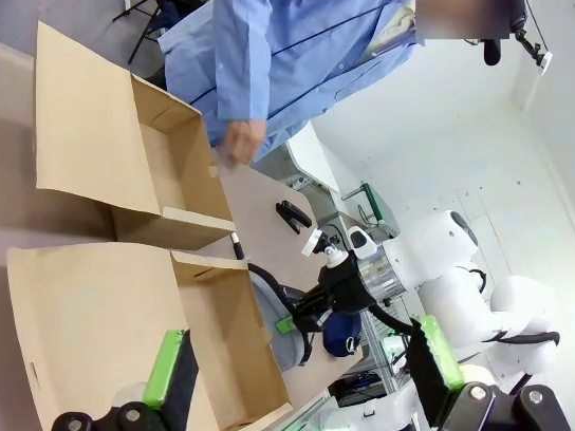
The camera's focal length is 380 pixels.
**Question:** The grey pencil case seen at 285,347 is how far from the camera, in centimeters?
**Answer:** Looks like 66.3 cm.

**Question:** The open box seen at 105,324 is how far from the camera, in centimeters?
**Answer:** Looks like 31.8 cm.

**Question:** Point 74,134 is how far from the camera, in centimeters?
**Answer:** Looks like 35.1 cm.

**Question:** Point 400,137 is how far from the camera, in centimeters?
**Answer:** Looks like 366.8 cm.

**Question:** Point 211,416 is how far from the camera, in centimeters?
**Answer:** Looks like 36.8 cm.

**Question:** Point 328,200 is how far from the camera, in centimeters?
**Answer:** Looks like 221.7 cm.

